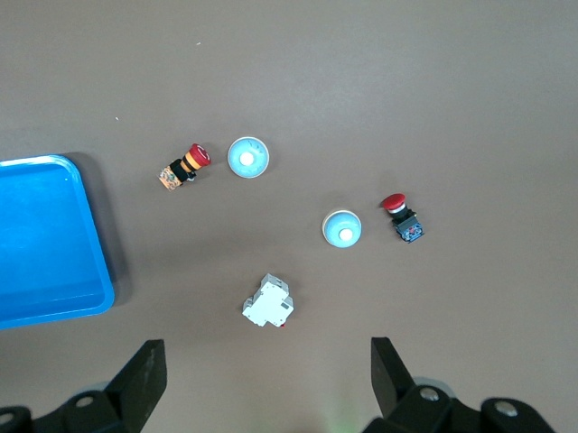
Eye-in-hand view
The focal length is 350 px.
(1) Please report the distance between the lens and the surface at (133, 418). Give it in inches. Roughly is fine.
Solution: 5 inches
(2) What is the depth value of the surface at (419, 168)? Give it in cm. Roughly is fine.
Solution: 57 centimetres
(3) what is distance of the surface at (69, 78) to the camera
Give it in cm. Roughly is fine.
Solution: 51 centimetres
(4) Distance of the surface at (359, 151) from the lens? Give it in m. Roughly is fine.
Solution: 0.56 metres
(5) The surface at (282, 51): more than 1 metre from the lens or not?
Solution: No
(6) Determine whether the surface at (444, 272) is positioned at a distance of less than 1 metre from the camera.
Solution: Yes
